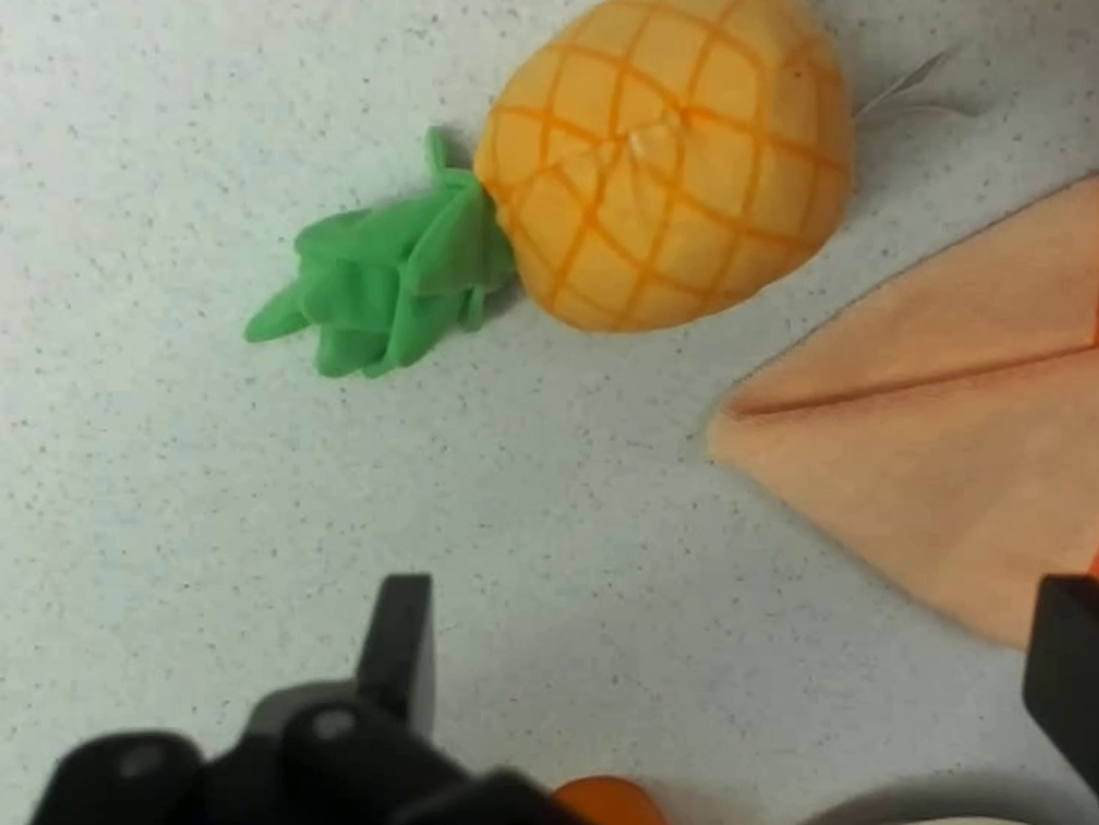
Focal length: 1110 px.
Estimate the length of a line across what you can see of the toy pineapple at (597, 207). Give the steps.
Real size ≈ 16.4 cm
Opposite edges: (366, 375), (829, 40)
Size in the image = √((829 − 366)² + (375 − 40)²) = 571 px
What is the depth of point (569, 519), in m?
0.392
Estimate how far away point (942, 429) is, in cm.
35.5
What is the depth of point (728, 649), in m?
0.423
